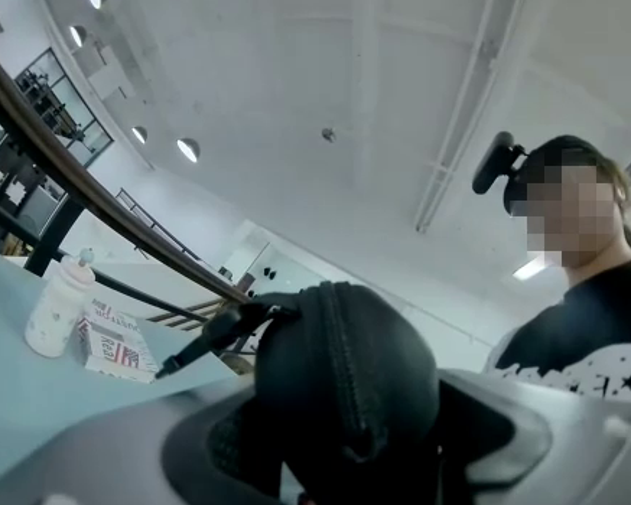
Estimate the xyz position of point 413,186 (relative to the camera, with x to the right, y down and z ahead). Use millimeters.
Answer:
(1524, -1071, 3137)

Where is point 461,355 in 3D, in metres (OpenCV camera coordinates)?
(2.211, 1.629, 2.666)

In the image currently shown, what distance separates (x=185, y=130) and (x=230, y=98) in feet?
7.087

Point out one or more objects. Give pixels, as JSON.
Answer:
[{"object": "zip track", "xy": [351, 371]}]

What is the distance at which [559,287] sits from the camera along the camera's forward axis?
2061 mm

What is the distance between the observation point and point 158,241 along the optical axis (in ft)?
2.458

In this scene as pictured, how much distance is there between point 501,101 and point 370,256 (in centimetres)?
280.1

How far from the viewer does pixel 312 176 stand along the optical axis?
4.327 m

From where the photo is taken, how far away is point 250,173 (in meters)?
4.678

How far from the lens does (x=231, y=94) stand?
362.0cm

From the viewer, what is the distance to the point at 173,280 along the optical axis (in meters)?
2.804

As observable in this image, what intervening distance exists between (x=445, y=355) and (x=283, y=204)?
392.5 cm

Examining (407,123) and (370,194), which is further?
(370,194)

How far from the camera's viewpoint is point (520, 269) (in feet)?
6.478

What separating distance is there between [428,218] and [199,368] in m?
3.491

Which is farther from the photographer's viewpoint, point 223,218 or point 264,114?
point 223,218

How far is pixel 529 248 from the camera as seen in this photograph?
6.971 feet

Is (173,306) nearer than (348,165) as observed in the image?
Yes
